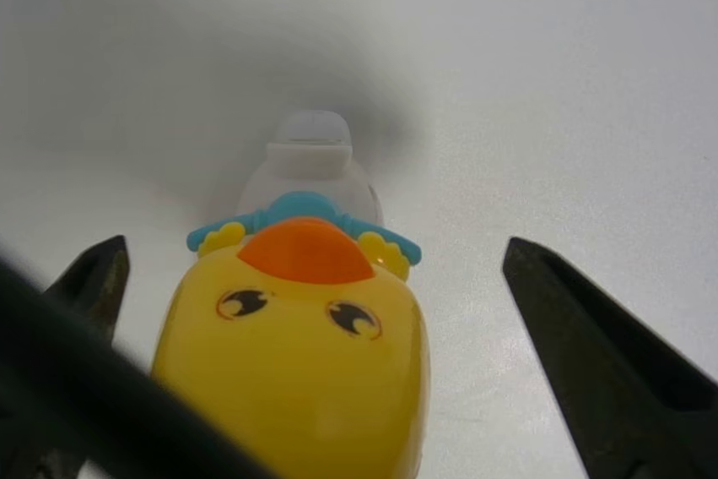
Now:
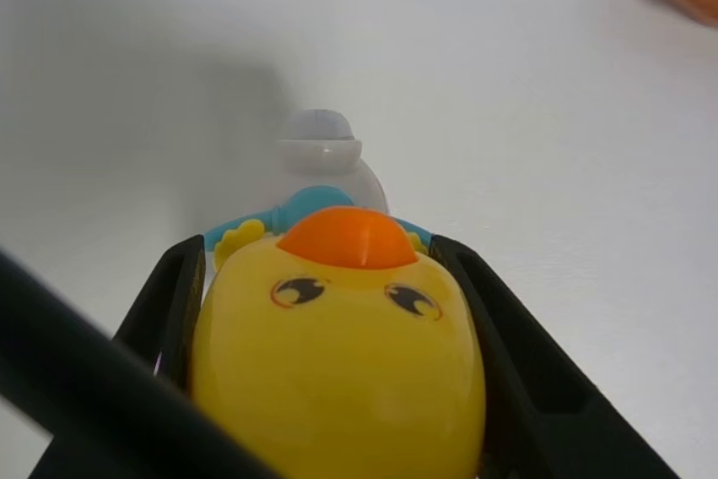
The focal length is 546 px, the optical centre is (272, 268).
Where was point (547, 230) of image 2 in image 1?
[645, 177]
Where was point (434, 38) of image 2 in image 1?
out of view
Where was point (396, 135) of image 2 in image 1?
[463, 51]
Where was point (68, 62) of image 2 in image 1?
out of view
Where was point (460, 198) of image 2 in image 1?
[539, 135]
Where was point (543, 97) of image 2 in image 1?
[661, 2]
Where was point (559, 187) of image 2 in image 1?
[668, 122]
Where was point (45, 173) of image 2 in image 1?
[23, 94]
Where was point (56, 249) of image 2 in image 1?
[39, 188]
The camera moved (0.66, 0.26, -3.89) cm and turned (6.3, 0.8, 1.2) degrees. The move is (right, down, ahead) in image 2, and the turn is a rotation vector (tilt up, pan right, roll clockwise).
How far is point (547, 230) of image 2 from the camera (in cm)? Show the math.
In image 1: (645, 177)
Lens distortion: small
Without the rotation = (645, 177) rotated by (-6.3, -0.8, -1.2) degrees = (628, 231)
Disparity in x = 628 − 547 = 81 px
Pixels from centre = 628 − 272 = 356 px
Depth = (focal length × move right − pixels from centre × move ahead) / disparity = (546 × 0.66 − 356 × (-3.89)) / 81 = (360.36 − (-1384.84)) / 81 = 1745.2 / 81 = 21.5 cm
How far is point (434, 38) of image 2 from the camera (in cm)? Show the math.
In image 1: out of view, so can't triangulate
Estimated depth ≈ 20.4 cm
